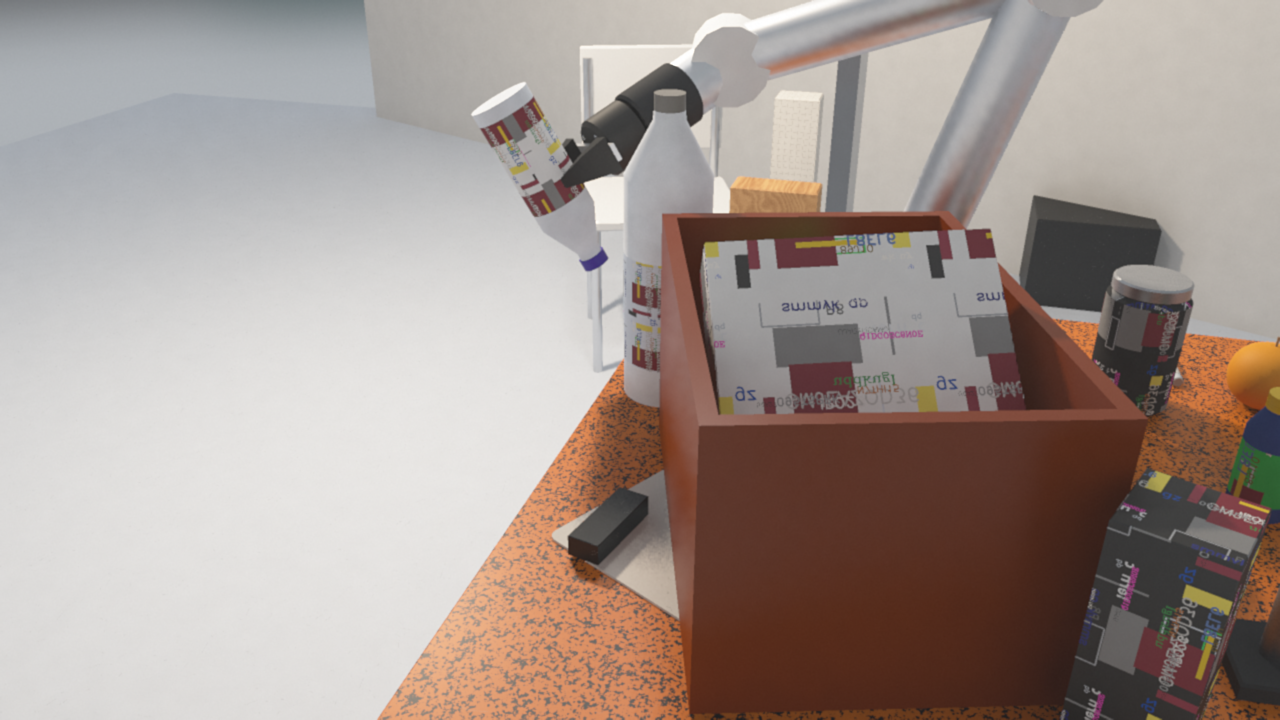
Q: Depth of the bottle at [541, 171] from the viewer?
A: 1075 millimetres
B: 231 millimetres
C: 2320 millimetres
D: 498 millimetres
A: A
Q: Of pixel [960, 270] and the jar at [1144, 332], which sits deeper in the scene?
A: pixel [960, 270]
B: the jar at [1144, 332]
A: B
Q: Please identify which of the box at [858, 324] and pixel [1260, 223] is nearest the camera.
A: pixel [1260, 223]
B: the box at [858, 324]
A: B
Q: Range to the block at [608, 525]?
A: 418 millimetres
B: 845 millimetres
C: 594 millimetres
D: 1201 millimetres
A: B
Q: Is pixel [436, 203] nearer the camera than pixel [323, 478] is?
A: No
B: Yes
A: A
